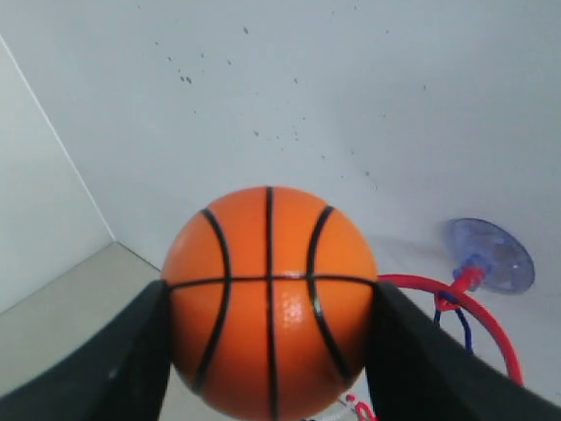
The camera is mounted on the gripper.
Camera-to-surface at 330,331 range?
0.103 metres

which is deeper the surface at 80,60 or the surface at 175,247
The surface at 80,60

In the actual world, the surface at 80,60 is how far from the surface at 121,319?
0.471 metres

What depth does the camera see the surface at 121,319 at?
0.094 metres

